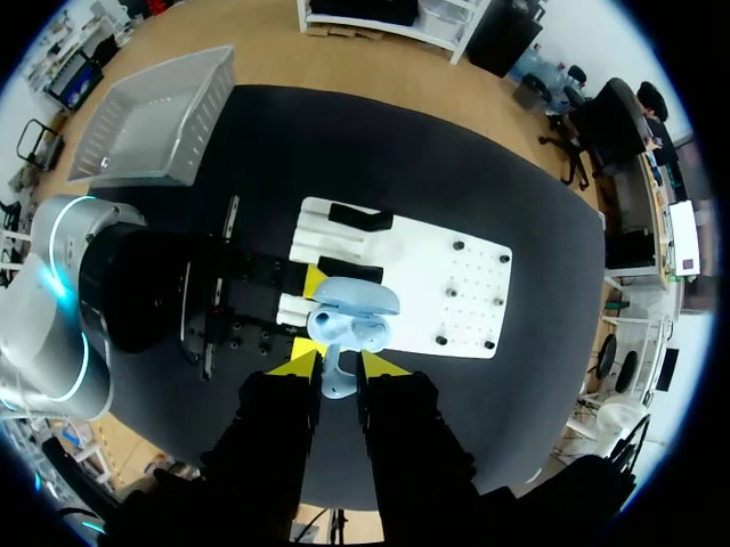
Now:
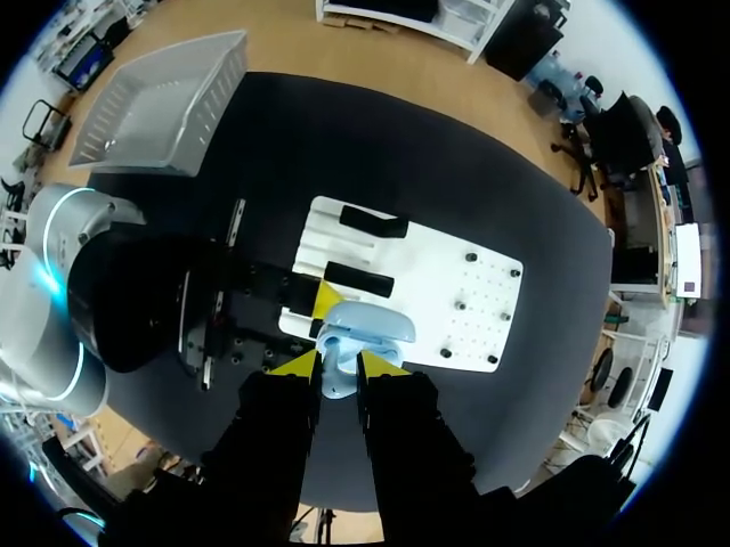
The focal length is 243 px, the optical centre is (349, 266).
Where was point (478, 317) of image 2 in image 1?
[471, 304]
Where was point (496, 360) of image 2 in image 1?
[493, 346]
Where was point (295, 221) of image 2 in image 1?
[287, 221]
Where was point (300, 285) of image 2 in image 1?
[291, 269]
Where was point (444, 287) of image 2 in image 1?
[434, 276]
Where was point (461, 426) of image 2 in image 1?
[464, 415]
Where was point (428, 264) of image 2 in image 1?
[416, 255]
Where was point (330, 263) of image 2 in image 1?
[321, 258]
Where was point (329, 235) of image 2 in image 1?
[319, 232]
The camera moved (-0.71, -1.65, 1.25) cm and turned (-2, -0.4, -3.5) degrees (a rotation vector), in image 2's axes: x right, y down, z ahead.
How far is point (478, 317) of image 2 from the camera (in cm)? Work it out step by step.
In image 1: (471, 304)
Lens distortion: too large to triangulate
Estimated depth ≈ 27.2 cm
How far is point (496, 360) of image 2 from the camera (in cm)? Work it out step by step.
In image 1: (493, 346)
Lens distortion: too large to triangulate
Estimated depth ≈ 26.5 cm
